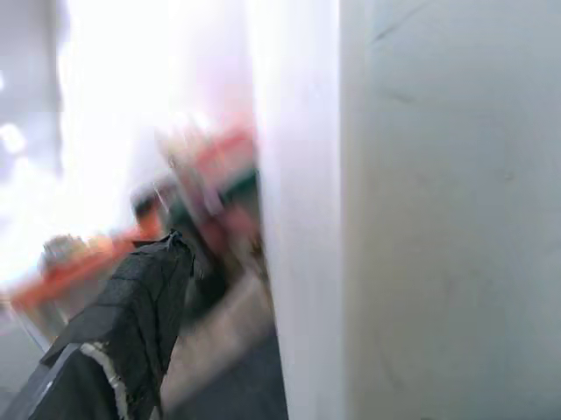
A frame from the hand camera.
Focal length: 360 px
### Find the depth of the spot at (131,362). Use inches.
The spot at (131,362) sits about 2.6 inches away.

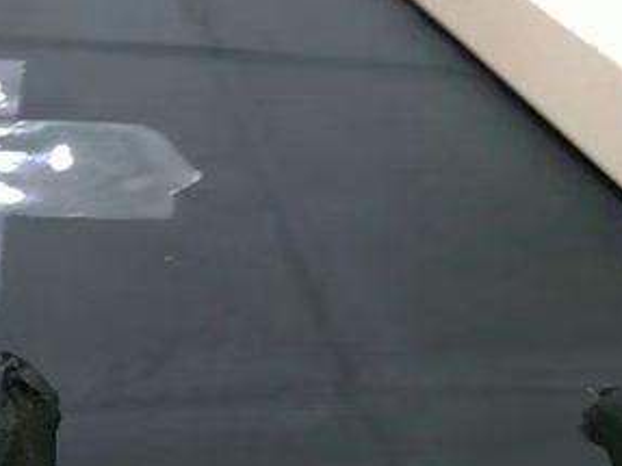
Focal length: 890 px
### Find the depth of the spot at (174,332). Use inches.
The spot at (174,332) sits about 8.1 inches away.

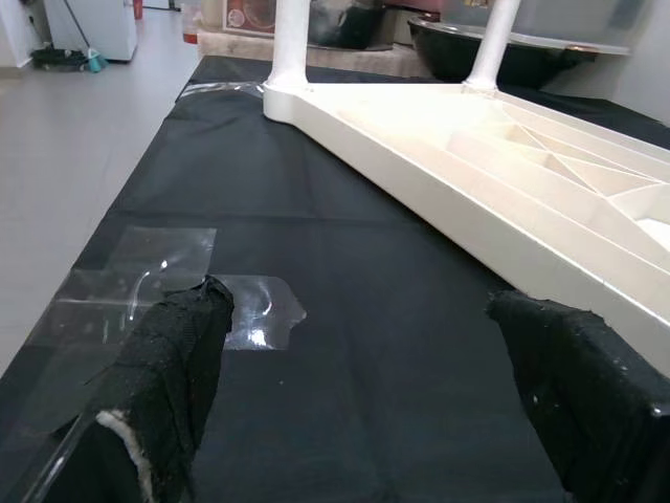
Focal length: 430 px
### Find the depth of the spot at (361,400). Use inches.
The spot at (361,400) sits about 7.4 inches away.

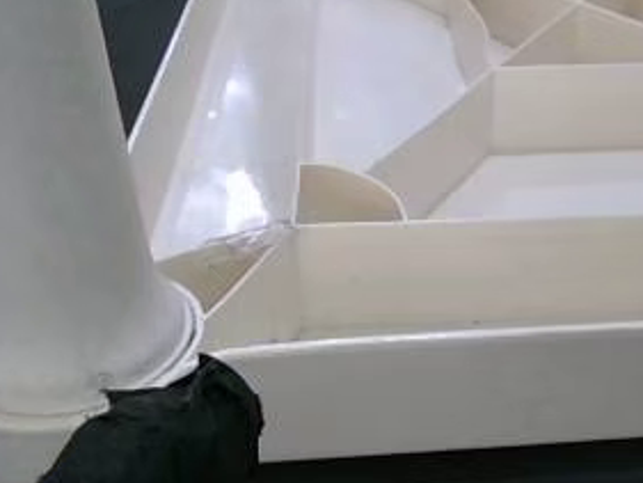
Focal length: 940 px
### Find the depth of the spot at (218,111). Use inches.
The spot at (218,111) sits about 14.0 inches away.

